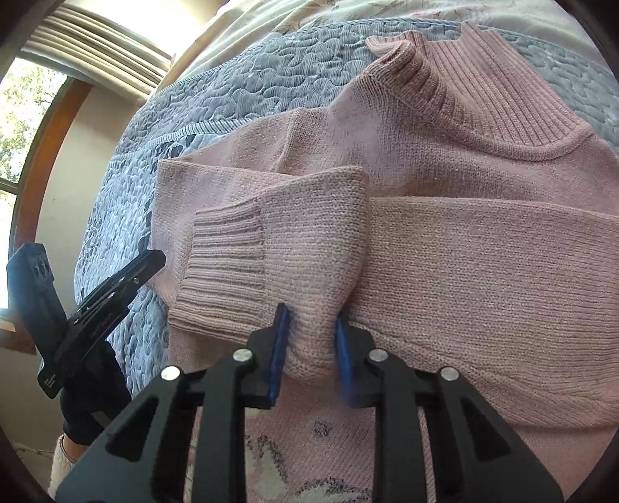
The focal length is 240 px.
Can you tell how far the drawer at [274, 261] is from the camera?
I'd need a view that shows the drawer, and this one doesn't.
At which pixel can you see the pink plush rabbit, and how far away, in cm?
I can't answer that: there isn't a pink plush rabbit in the photo.
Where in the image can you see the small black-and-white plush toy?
There isn't a small black-and-white plush toy in this view.
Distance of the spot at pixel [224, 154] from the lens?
Around 20.2 cm.
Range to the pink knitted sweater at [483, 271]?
Around 9.9 cm.
